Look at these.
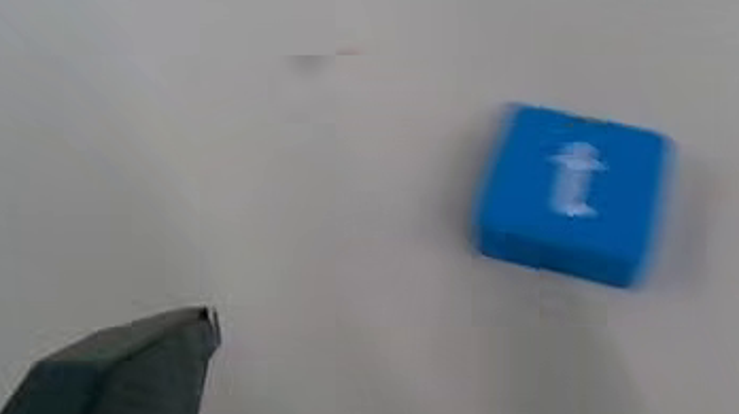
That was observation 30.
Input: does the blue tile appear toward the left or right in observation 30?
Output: Right.
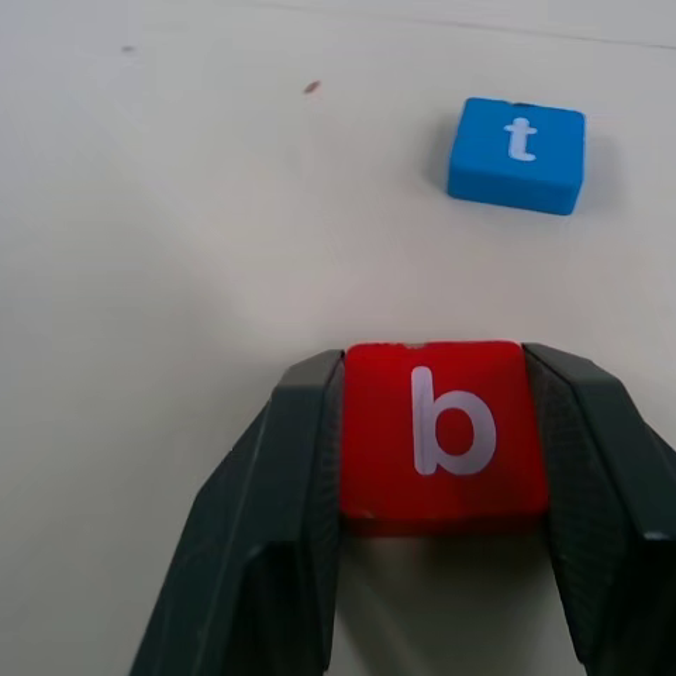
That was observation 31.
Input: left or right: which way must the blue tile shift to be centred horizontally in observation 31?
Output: Left.
